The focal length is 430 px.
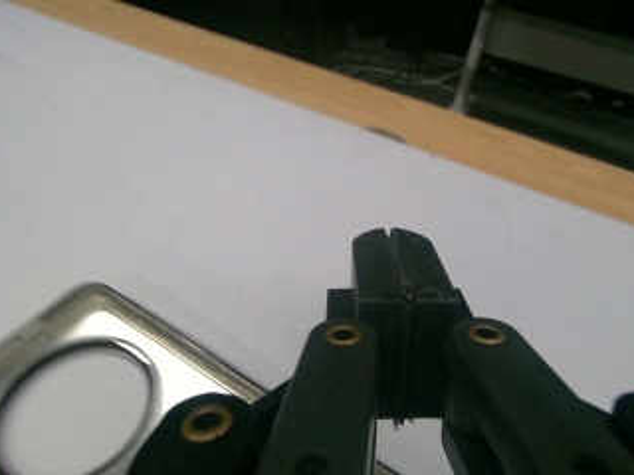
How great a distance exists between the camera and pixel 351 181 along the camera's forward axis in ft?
0.856

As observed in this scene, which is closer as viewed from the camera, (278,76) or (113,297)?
(113,297)

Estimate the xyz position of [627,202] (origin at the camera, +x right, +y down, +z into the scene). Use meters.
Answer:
(0.218, -0.024, 0.286)

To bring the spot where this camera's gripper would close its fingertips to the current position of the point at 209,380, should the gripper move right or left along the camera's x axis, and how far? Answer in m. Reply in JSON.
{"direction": "left", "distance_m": 0.060}

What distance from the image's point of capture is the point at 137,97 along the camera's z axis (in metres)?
0.314

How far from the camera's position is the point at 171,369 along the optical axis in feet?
0.580

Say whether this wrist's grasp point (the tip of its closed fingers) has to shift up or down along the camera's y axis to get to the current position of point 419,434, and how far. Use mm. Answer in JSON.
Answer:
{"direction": "down", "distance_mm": 68}

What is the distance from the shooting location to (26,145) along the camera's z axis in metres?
0.271

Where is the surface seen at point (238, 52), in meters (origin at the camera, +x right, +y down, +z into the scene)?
(-0.073, -0.175, 0.413)

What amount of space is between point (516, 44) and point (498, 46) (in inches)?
2.25

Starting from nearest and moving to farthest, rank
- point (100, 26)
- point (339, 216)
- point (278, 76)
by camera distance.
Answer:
point (339, 216), point (278, 76), point (100, 26)

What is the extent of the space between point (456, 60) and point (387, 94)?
1.770 m

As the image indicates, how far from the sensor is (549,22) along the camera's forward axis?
4.256 ft

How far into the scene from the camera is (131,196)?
9.62 inches

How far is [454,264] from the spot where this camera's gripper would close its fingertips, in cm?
12.0

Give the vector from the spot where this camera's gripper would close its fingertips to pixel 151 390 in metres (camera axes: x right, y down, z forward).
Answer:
(-0.081, 0.053, 0.059)

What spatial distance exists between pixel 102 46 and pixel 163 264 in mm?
249

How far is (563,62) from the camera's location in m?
1.348

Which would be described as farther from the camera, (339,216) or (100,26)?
(100,26)

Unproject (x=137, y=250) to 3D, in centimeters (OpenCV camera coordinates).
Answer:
(-8.7, 0.6, 21.8)

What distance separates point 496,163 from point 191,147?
0.214 m

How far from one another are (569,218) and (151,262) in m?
0.232

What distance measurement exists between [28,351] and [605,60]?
162.2 centimetres

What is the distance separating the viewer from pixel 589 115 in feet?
5.323

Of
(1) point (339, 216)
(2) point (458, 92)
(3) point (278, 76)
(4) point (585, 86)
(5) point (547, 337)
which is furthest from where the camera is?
(4) point (585, 86)

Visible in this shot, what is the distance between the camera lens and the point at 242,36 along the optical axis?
149.1 cm
